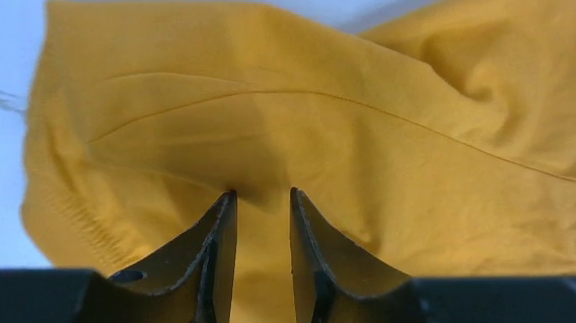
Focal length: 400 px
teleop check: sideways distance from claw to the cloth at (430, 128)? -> 68 millimeters right
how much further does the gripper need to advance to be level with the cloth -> 27 millimeters
